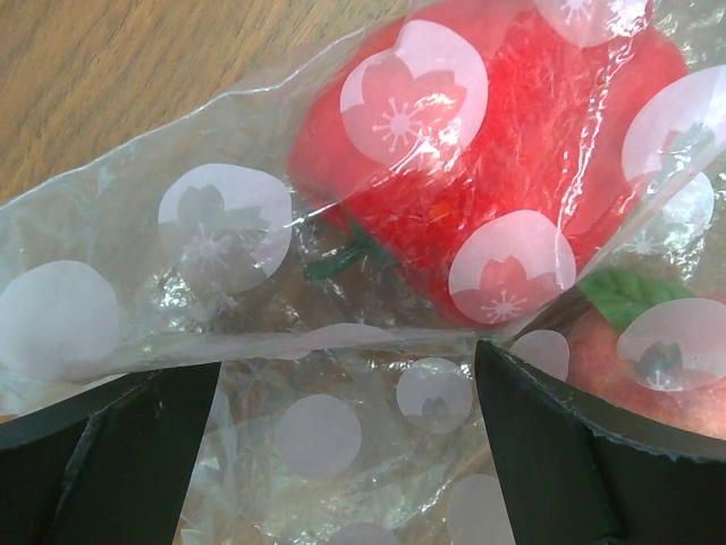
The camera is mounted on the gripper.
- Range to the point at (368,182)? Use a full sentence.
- The point at (368,182) sits 4.1 inches from the camera.
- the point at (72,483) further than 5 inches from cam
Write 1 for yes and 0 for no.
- 0
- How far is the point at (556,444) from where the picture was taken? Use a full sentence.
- The z-distance from the camera to the point at (556,444) is 3.4 inches.
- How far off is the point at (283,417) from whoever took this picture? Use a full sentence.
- Seen from the camera, the point at (283,417) lies at a depth of 6.5 inches.
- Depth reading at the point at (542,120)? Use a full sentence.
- In this image, the depth of the point at (542,120) is roughly 4.3 inches.
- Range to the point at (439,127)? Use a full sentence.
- From the lens, the point at (439,127) is about 4.0 inches away.
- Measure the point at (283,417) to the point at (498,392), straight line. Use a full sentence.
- In the real scene, the point at (283,417) and the point at (498,392) are separated by 3.3 inches, point to point.
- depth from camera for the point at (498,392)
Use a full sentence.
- The point at (498,392) appears at a camera distance of 4.8 inches.
